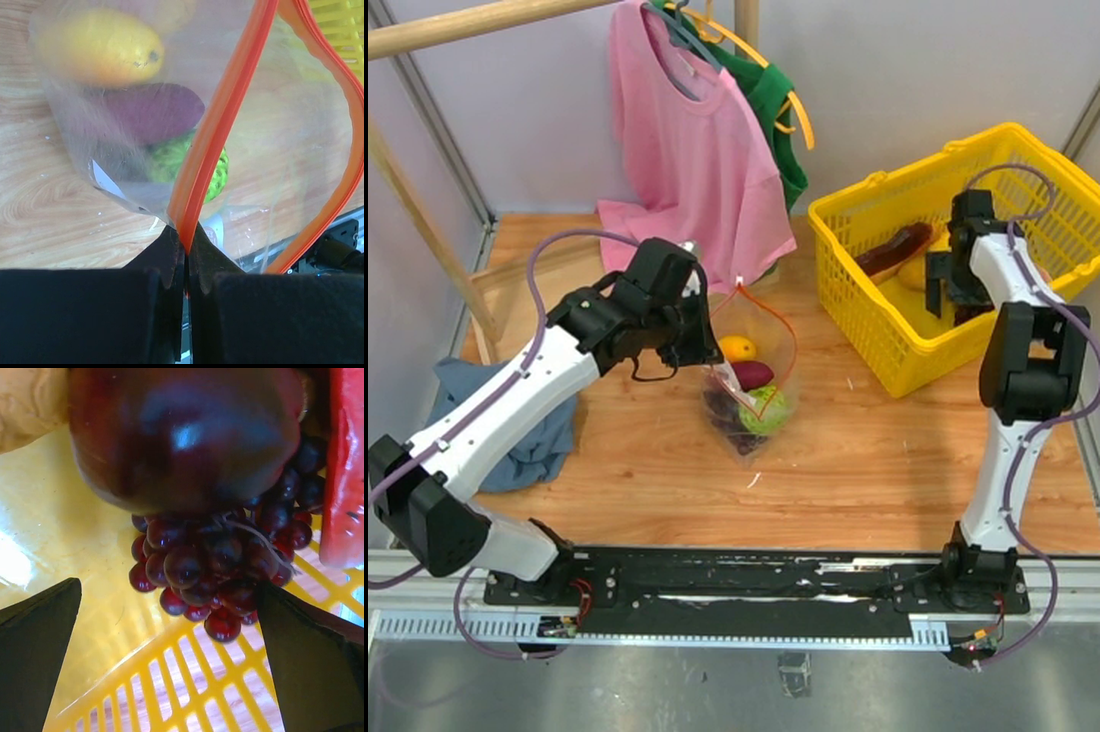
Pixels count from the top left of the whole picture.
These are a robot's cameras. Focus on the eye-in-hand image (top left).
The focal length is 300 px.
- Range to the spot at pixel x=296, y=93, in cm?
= 42.9
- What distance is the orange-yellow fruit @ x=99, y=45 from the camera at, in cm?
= 27.7
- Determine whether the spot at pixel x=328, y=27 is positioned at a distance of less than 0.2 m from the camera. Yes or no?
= no
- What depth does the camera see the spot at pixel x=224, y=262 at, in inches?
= 3.4
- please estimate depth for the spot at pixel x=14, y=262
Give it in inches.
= 12.6
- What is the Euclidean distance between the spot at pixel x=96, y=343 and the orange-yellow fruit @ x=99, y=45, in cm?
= 29.3
